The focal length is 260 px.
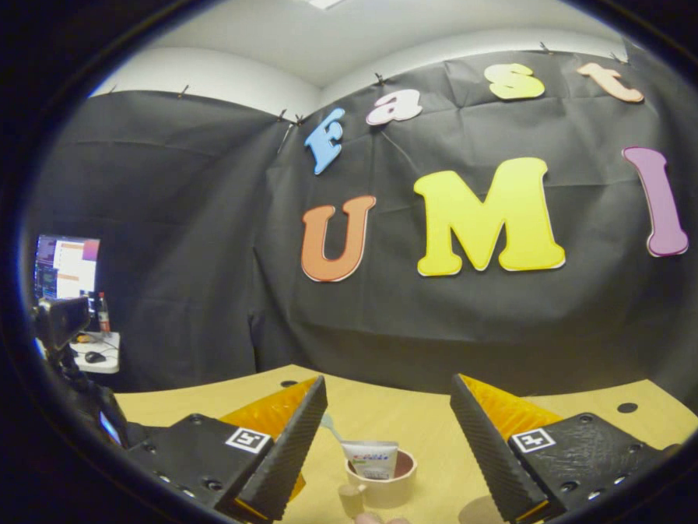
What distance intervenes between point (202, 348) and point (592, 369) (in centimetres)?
129.7

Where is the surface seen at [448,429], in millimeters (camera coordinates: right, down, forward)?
(190, 400, 382)

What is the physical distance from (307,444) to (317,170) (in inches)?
44.27

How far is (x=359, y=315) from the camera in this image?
70.7cm

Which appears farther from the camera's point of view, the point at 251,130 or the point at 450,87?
the point at 251,130

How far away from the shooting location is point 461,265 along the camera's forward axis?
1.776 feet

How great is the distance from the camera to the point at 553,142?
0.411 metres

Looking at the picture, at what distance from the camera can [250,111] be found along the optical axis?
1229 mm

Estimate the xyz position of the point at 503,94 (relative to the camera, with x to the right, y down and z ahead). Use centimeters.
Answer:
(46.0, -64.0, 51.9)

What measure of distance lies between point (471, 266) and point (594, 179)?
0.405m

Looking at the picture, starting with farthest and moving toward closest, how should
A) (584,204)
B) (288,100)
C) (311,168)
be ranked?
(288,100)
(311,168)
(584,204)

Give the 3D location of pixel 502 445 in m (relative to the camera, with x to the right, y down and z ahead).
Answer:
(0.049, 0.073, 0.051)

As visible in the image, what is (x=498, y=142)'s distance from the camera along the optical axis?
0.524 metres

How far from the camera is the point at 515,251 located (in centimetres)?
45.8

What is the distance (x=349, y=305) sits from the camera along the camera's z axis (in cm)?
74.3

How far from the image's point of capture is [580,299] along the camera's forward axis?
334 millimetres

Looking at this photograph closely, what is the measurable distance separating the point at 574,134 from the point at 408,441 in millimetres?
923

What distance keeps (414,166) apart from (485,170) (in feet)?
0.734

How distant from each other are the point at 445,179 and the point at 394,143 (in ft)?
0.935

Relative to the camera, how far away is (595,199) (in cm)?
32.5

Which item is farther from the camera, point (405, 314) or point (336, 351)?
point (336, 351)

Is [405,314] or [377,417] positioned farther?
[405,314]

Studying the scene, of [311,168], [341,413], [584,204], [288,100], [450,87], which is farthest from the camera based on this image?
[288,100]
